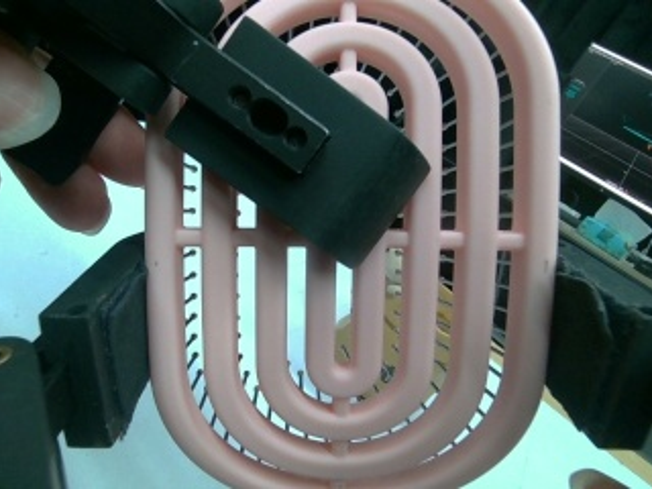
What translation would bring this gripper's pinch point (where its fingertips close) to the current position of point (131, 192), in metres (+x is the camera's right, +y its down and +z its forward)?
(-0.172, -0.052, 0.264)

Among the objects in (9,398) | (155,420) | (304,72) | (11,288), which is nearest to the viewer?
(9,398)

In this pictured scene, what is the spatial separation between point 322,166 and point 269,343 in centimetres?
3.1

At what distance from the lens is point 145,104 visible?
0.067 meters

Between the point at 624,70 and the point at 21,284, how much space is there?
166.3 cm

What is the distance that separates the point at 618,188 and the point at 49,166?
1.689m

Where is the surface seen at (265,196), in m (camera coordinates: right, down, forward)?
(-0.010, -0.008, 0.071)

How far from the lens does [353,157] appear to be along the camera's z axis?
7.1 centimetres

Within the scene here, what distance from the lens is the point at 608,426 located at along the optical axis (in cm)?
6.5

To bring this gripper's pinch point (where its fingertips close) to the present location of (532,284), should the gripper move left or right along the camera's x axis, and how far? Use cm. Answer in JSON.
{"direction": "right", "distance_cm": 3.2}

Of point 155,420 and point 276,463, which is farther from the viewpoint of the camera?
point 155,420

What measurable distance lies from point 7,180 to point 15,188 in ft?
0.034

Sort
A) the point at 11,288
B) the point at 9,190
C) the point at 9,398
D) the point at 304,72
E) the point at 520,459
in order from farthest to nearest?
1. the point at 520,459
2. the point at 9,190
3. the point at 11,288
4. the point at 304,72
5. the point at 9,398

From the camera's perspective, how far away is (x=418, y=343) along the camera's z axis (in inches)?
3.00

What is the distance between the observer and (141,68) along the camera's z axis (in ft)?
0.199

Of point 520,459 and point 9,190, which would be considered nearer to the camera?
point 9,190

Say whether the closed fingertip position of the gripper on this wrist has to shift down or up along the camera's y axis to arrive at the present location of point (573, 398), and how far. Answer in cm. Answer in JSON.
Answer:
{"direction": "down", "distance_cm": 1.7}

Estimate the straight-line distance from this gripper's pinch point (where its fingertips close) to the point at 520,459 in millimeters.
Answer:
307

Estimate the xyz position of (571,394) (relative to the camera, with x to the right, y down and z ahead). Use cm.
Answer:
(3.8, 2.3, 7.0)

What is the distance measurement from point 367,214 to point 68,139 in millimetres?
75

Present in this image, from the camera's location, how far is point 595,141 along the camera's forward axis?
1454 mm

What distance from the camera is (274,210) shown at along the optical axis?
7.1 cm

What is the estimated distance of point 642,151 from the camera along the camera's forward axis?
1.412 meters

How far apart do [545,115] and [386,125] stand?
0.030 meters

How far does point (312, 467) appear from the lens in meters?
0.075

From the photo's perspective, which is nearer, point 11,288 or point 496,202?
point 496,202

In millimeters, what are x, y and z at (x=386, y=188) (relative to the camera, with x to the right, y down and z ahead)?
(10, -9, 74)
